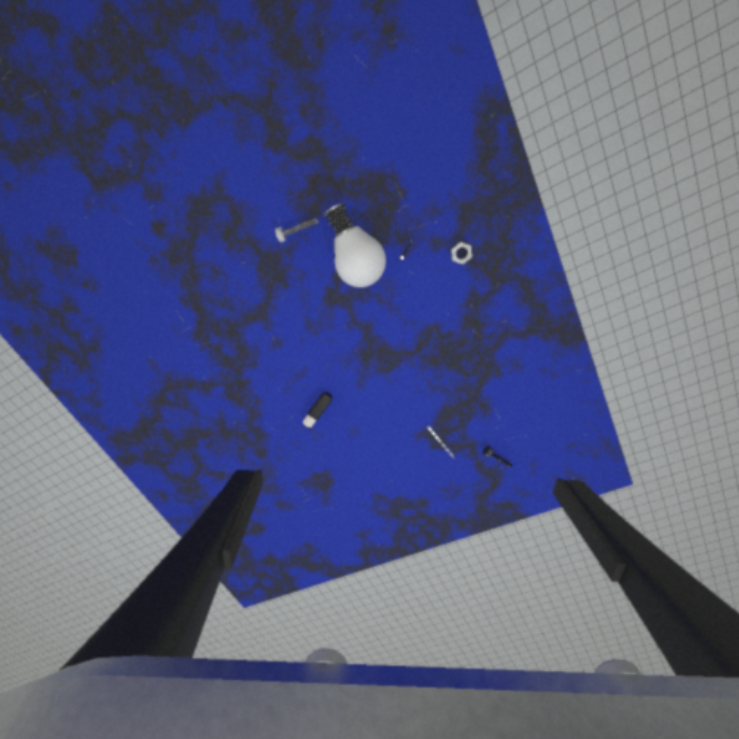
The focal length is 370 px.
The bulb @ (355,249) sits 0.359 meters from the camera.
The camera sees the bolt @ (295,228) at a depth of 0.389 meters.
distance from the bulb @ (355,249) to the plug @ (318,408) is roughly 0.202 meters
The 3D distance between the bolt @ (295,228) and point (423,633) comes to 2.169 meters.
The actual distance between point (96,542) and the nut @ (467,255) is close to 2.202 meters.
